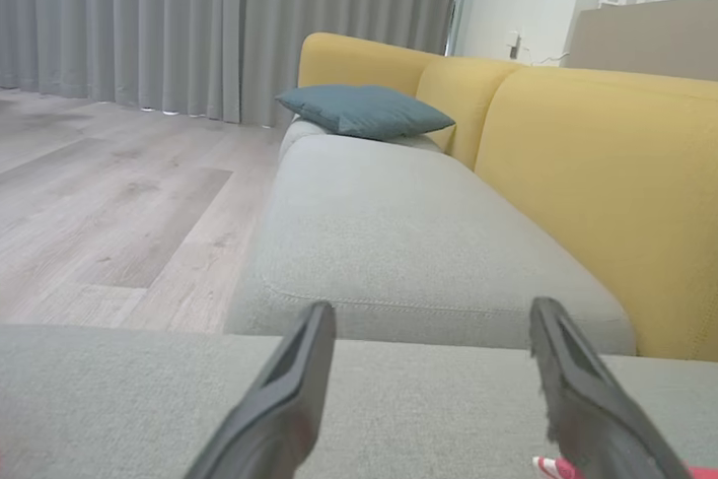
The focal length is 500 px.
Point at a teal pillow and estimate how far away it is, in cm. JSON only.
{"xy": [368, 112], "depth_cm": 164.3}
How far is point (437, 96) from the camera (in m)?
2.181
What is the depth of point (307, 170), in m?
1.073
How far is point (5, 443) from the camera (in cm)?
27.5
